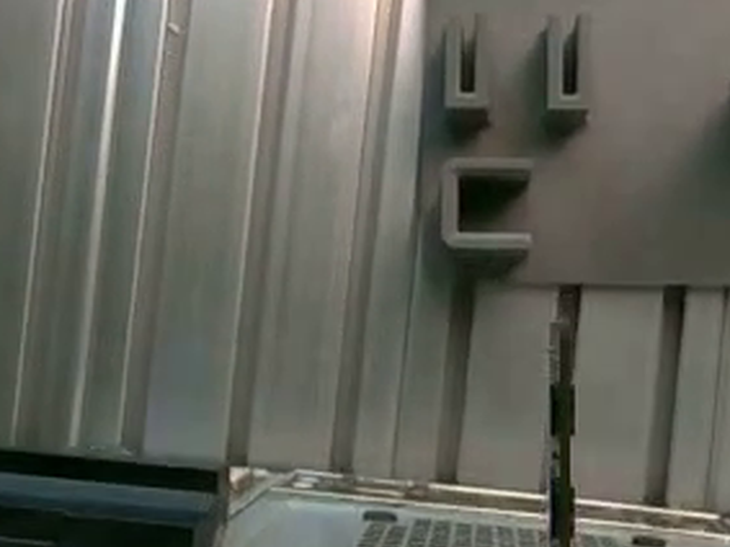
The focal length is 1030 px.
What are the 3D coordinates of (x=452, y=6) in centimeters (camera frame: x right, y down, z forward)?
(3.3, -9.9, 38.3)

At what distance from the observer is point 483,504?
1.182 feet

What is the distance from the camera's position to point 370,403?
38.1 cm

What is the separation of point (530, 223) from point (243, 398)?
0.125 meters

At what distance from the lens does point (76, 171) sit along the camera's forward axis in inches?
15.77

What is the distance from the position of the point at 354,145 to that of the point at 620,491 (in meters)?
0.163

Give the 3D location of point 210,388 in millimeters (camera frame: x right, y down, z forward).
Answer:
(-56, 43, 389)

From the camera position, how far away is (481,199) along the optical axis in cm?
36.2

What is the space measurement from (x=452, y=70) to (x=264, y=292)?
10.8 centimetres

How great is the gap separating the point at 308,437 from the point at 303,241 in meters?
0.073

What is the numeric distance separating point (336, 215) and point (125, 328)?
89 millimetres

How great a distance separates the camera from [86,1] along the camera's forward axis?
0.403 metres

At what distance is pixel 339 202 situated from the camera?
15.26 inches

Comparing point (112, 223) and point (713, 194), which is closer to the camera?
point (713, 194)

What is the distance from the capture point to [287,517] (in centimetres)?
29.9

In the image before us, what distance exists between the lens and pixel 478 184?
359 millimetres

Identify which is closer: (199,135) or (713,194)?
(713,194)

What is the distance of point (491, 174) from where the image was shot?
0.344 m

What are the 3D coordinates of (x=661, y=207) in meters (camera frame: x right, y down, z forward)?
(0.110, -0.024, 0.371)

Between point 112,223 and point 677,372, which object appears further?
point 112,223

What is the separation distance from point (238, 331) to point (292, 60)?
0.103m
